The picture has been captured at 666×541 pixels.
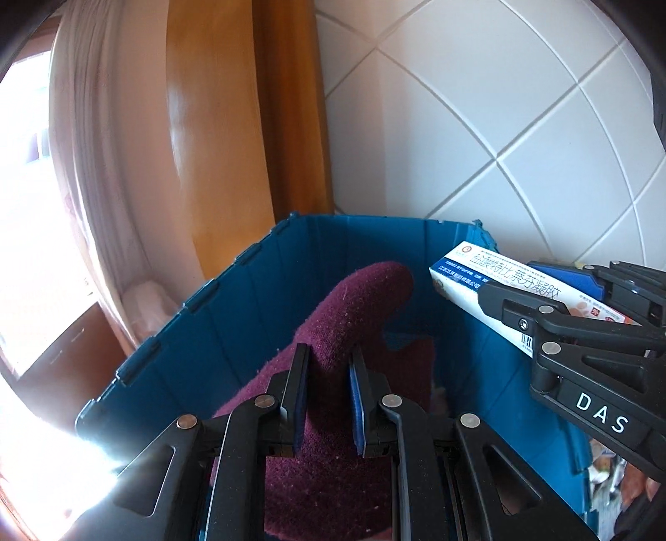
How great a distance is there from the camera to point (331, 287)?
0.630m

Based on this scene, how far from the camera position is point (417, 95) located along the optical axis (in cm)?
47.5

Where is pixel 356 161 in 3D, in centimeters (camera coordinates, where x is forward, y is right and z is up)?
(61.5, 7.3, 32.1)

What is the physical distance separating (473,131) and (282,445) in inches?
27.68

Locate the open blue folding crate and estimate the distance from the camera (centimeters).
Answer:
(233, 300), 34.3 centimeters

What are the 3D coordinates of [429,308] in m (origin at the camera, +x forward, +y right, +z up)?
(0.584, 0.245, -0.058)

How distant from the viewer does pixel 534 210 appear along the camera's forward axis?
517 mm

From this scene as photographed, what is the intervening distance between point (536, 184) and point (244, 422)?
0.780m

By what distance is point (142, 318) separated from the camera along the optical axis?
887 millimetres

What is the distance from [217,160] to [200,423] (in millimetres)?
649

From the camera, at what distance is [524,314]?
8.6cm

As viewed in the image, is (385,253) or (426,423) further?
(385,253)

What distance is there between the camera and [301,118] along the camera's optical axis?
0.493 m

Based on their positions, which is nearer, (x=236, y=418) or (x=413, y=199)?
(x=236, y=418)

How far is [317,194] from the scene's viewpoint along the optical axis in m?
0.584

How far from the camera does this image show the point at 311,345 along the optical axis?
11.3cm

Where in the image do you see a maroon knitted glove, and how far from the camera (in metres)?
(353, 316), 0.120 metres

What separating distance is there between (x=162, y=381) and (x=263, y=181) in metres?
0.478

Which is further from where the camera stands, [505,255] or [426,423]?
[505,255]
